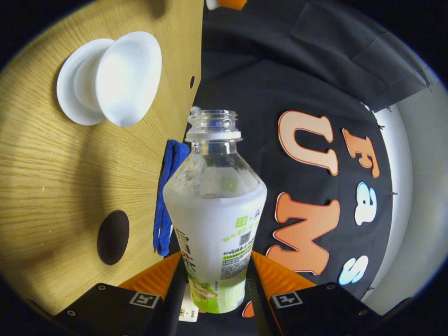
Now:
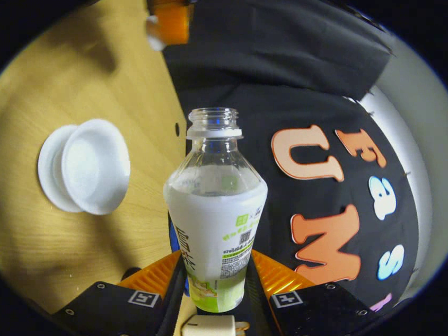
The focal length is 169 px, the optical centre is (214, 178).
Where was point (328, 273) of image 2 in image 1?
[297, 261]
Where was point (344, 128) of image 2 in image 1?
[351, 129]
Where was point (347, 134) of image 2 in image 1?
[352, 136]
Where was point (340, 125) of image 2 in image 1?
[348, 125]
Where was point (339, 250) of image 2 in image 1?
[313, 240]
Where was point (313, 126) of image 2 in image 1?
[323, 117]
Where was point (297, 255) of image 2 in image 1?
[275, 234]
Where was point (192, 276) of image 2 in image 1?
on the gripper
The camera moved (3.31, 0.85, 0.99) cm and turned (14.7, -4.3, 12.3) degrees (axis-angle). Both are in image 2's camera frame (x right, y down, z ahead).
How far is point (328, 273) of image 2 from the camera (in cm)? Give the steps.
Match in image 1: (297, 261)
Lens distortion: too large to triangulate
Depth by eye ≈ 29.8 cm
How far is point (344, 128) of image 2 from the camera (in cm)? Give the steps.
Match in image 1: (351, 129)
Lens distortion: too large to triangulate
Depth by eye ≈ 55.7 cm
